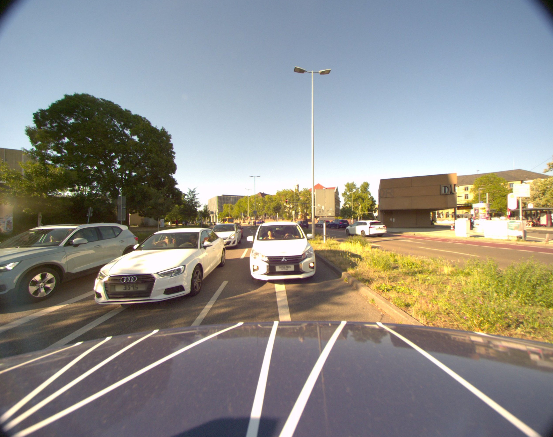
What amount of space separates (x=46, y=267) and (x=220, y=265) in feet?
12.7

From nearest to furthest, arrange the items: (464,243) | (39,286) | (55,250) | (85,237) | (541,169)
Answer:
1. (39,286)
2. (55,250)
3. (85,237)
4. (464,243)
5. (541,169)

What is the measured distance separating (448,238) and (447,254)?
815 cm

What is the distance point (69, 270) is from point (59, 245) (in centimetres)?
157

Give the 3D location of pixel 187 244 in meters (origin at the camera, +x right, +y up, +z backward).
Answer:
(-2.96, -0.88, -6.59)

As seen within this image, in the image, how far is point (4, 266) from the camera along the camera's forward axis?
3.82 metres

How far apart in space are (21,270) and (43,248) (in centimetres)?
229

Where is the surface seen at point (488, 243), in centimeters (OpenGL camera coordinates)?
(1307, -154, -1227)

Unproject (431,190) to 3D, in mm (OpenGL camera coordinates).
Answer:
(21682, 3905, -28003)

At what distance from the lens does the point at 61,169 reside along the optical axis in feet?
34.6

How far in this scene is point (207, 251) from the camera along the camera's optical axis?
4.94 meters

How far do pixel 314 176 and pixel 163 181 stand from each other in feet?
89.2

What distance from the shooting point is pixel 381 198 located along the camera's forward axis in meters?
30.7

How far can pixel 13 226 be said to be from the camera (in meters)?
13.4

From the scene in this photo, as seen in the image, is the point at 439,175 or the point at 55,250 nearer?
the point at 55,250

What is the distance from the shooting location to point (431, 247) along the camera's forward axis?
36.7 feet

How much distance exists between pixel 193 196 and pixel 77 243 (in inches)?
1131

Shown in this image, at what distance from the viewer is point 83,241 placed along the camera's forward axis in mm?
5721

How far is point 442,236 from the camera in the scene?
17.1 m

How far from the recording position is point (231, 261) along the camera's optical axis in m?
8.29

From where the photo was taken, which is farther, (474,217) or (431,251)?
(474,217)

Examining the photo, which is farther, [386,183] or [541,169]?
[541,169]

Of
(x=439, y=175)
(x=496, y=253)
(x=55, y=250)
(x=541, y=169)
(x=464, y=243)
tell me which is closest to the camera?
(x=55, y=250)
